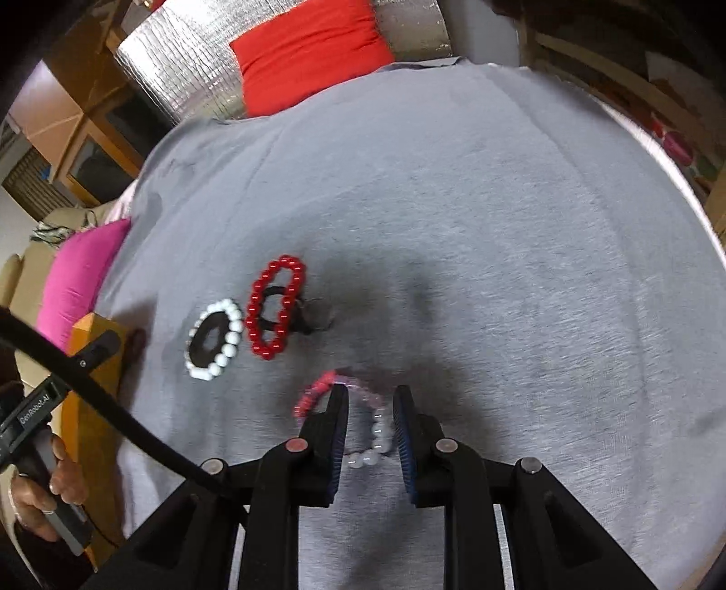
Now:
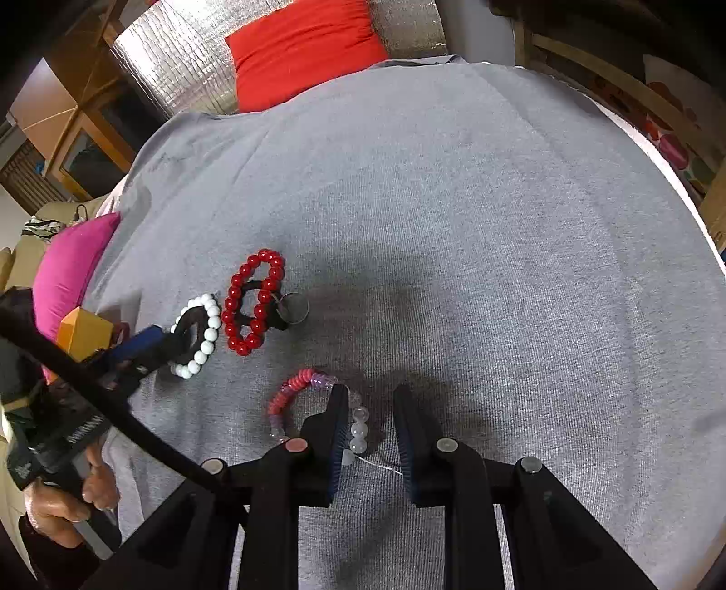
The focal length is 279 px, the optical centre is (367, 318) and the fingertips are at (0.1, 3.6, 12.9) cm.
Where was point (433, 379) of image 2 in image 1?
[453, 379]
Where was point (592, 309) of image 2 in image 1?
[602, 310]
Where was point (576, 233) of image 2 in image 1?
[587, 236]
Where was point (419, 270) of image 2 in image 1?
[438, 275]
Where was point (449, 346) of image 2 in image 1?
[470, 348]
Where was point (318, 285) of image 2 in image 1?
[340, 290]
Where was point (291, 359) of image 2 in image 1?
[317, 362]
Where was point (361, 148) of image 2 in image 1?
[376, 153]
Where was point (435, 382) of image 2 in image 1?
[456, 382]
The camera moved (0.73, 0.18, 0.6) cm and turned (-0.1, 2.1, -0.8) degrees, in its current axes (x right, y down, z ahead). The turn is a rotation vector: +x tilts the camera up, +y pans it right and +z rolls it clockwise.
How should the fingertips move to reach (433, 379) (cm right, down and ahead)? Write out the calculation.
Same point in image 1: (453, 379)
Lens distortion: too large to triangulate
Estimated depth ~ 12.9 cm
Right of the camera ~ 3.2 cm
Down from the camera ~ 2.9 cm
From the fingertips = (right, down, depth) - fingertips = (3.2, 2.9, 12.9) - (0.1, 3.6, 12.9) = (3.1, -0.7, 0.0) cm
Between the fingers? maybe
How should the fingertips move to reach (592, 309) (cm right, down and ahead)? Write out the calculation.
Same point in image 1: (602, 310)
Lens distortion: too large to triangulate
Estimated depth ~ 11.5 cm
Right of the camera ~ 12.2 cm
Down from the camera ~ -0.5 cm
From the fingertips = (right, down, depth) - fingertips = (12.2, -0.5, 11.5) - (0.1, 3.6, 12.9) = (12.1, -4.1, -1.4) cm
Between the fingers? no
